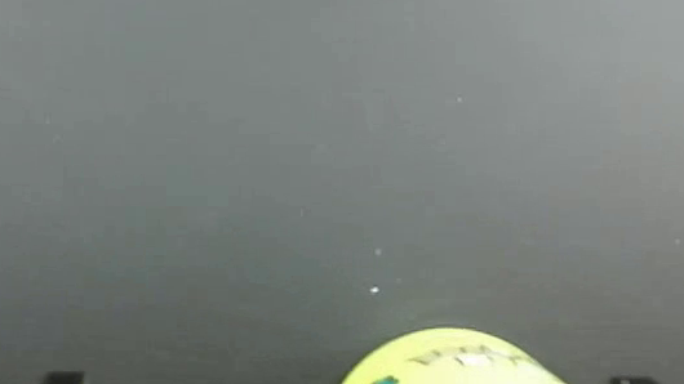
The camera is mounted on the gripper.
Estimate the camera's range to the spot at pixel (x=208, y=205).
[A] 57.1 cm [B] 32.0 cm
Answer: B
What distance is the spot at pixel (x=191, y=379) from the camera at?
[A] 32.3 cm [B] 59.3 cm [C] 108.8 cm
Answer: A
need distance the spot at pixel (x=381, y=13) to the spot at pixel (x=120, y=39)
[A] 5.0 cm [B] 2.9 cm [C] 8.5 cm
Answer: C
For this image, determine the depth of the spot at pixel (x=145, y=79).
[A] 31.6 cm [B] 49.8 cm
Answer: A
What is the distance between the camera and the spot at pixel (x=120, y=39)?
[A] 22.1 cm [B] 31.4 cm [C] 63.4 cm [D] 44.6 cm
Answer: B
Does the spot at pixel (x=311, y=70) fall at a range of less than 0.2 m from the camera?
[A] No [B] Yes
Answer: A
